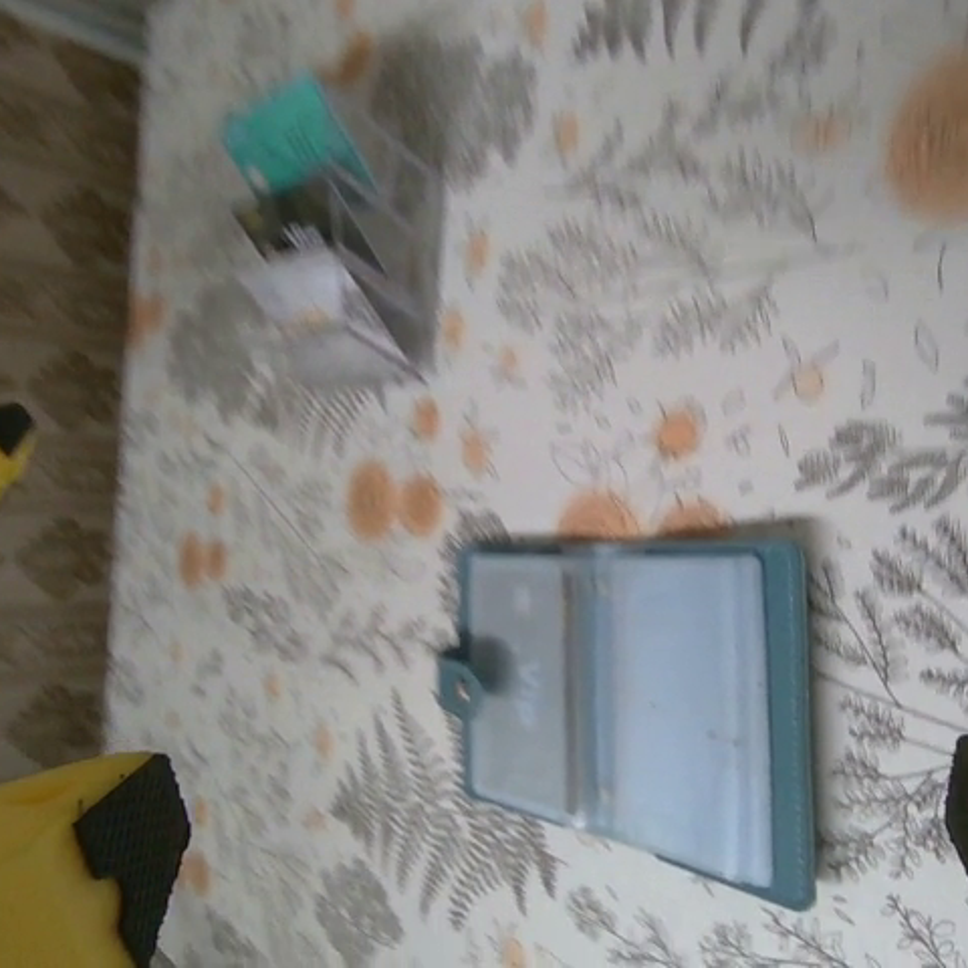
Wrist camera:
gripper aperture needed for the card holder @ (624, 684) (centimeters)? Number only.
9.8

What distance separates the teal card @ (289, 136) from the card holder @ (624, 684) (centimeters)? Number only.
27.3

